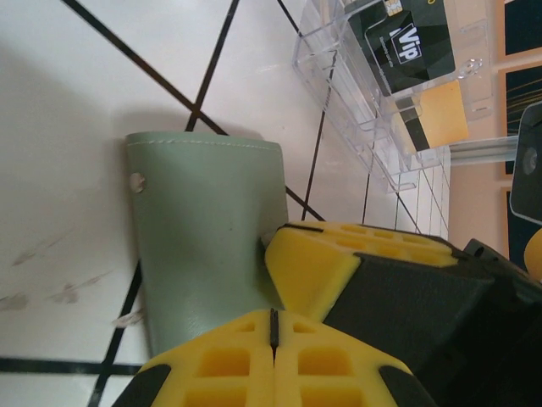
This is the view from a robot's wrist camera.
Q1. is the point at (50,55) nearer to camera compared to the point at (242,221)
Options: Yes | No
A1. Yes

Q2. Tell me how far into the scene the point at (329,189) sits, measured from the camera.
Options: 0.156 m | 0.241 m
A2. 0.241 m

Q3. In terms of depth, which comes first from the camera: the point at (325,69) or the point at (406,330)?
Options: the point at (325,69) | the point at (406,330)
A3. the point at (406,330)

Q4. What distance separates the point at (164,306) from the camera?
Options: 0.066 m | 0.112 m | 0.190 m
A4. 0.112 m

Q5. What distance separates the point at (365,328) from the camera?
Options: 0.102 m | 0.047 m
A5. 0.102 m

